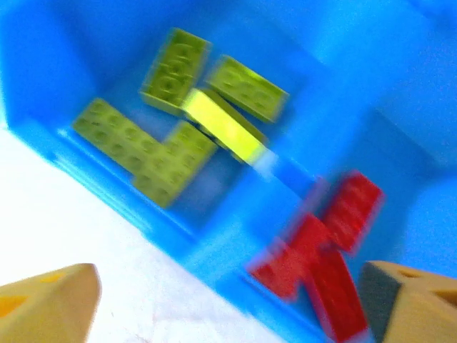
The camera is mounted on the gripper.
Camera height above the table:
232 mm
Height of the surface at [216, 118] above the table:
34 mm
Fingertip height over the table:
136 mm
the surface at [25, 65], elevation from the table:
82 mm
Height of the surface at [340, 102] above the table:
110 mm
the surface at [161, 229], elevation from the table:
55 mm
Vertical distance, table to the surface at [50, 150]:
54 mm
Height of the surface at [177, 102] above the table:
18 mm
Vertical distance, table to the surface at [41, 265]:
0 mm
